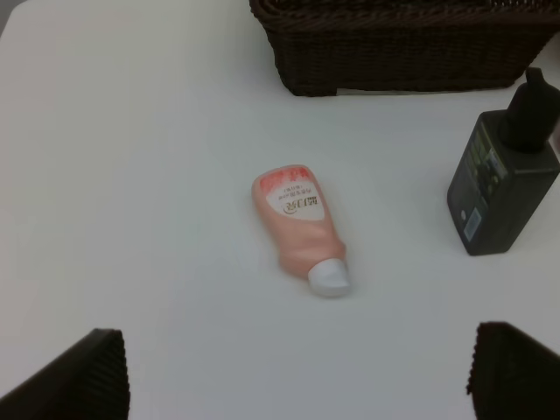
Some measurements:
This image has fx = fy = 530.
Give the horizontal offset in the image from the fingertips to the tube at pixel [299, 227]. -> Right 1cm
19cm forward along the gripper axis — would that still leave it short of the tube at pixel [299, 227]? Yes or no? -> Yes
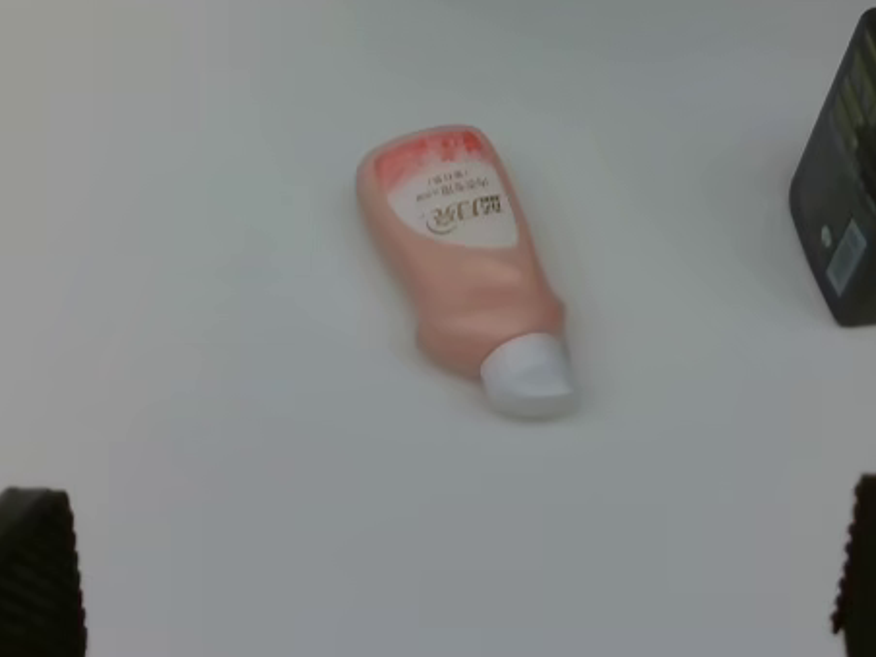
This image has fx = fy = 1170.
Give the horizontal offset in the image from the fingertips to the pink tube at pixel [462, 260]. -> Right 1cm
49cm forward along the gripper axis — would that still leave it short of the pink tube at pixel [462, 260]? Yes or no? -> No
